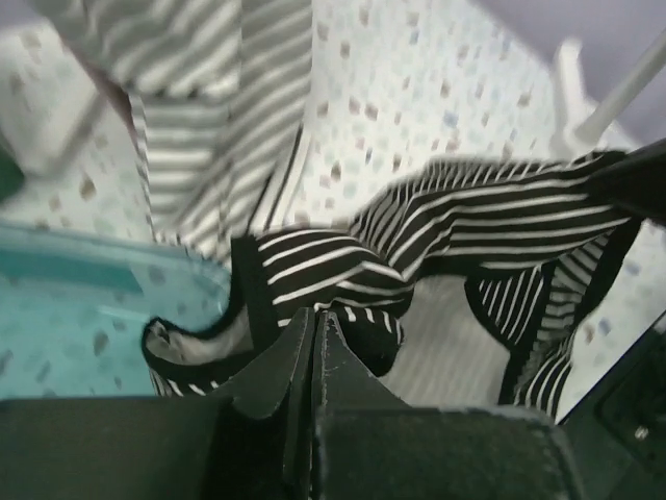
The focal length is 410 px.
**Determine whether the spot at pixel 504,244 is positioned farther from the camera than the teal tub near 73,313. Answer yes or no.**
No.

**What is the distance between the camera and the spot at pixel 585,238?**
209 mm.

**What's the depth to the spot at pixel 468,400?**
354 mm.

